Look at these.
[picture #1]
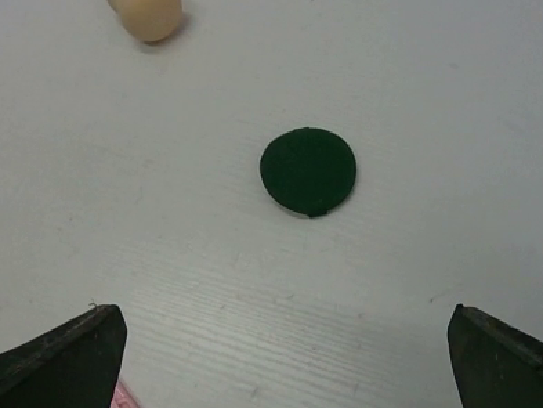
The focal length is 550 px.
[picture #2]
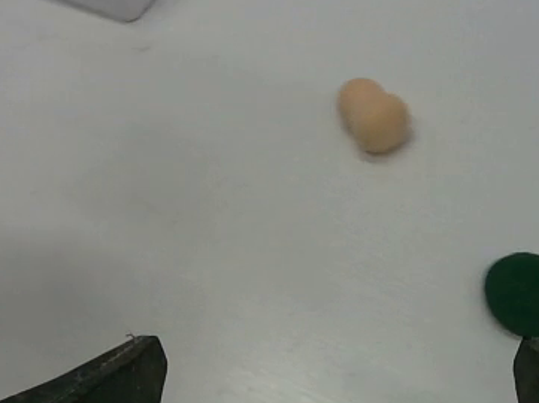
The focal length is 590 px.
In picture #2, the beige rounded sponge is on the right.
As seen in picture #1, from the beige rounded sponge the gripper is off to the right.
